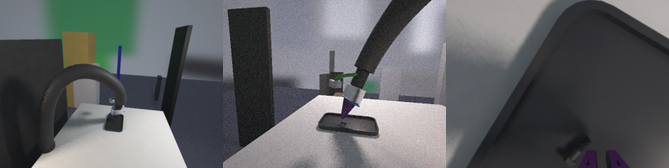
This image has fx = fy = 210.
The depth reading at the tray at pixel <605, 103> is 13.8cm.
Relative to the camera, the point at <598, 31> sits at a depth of 13.9cm.
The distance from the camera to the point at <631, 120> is 13.6cm.
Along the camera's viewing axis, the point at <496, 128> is 13.3cm out.
